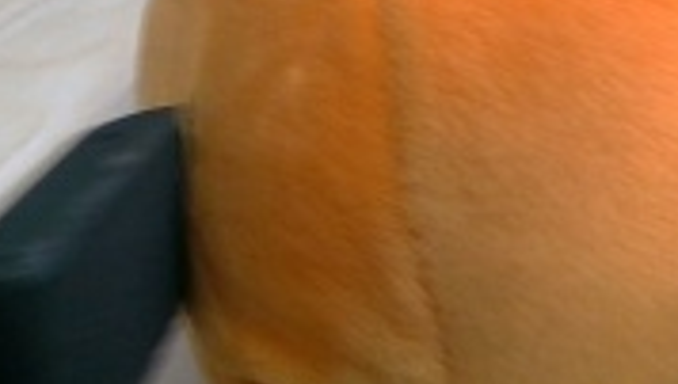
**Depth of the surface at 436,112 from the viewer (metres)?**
0.068m

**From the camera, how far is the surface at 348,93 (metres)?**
0.070m

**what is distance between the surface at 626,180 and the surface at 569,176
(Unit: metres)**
0.005m

